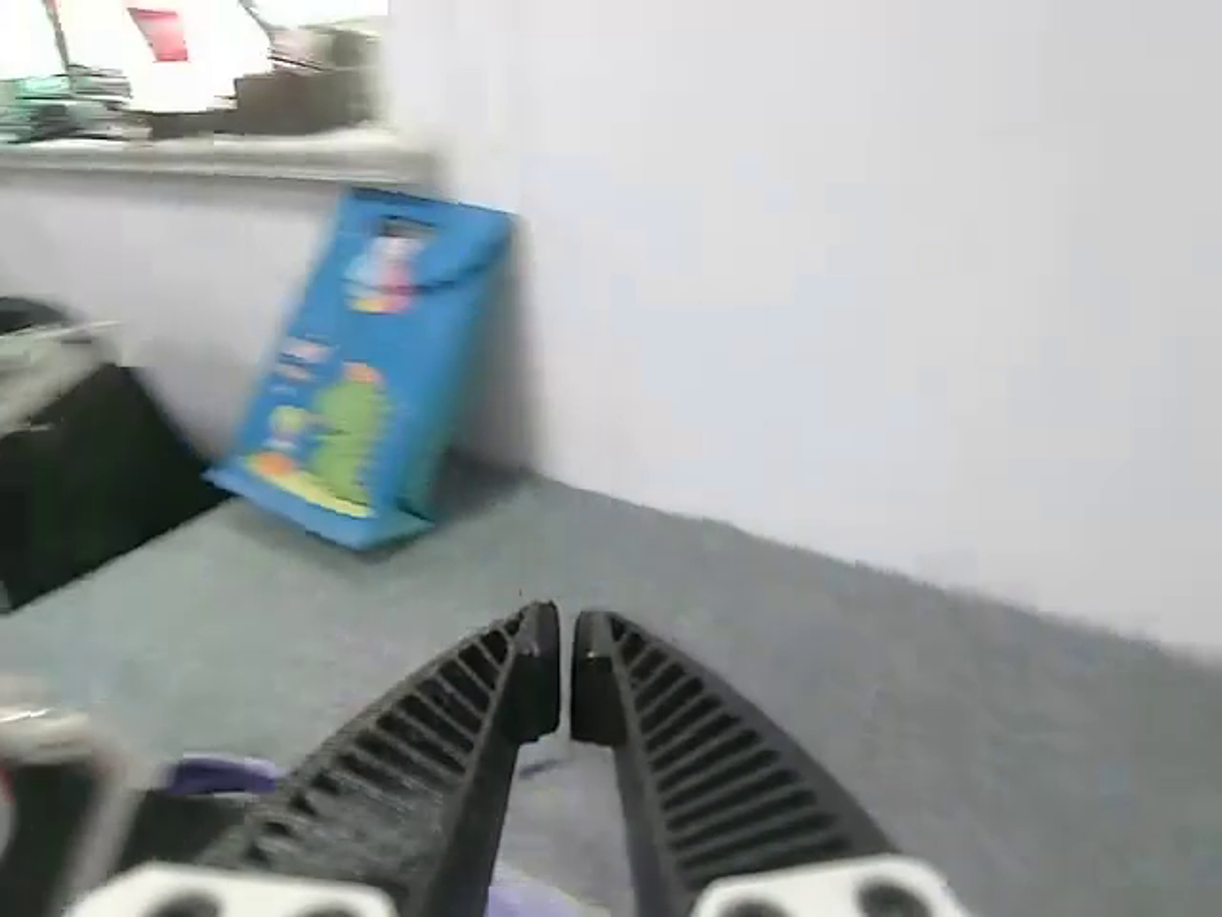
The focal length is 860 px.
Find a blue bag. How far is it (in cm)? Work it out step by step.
Location: (365, 365)
Edges: (305, 527), (460, 203)
Size in the image = √((460 - 305)² + (527 - 203)²) = 359 px
Real size ≈ 26.1 cm
Depth = focal length × real size / size in the image = 860 × 26.1 / 359 = 62.5 cm
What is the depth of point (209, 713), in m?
0.463
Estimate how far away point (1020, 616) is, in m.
0.488
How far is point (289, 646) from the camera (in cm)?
50.5
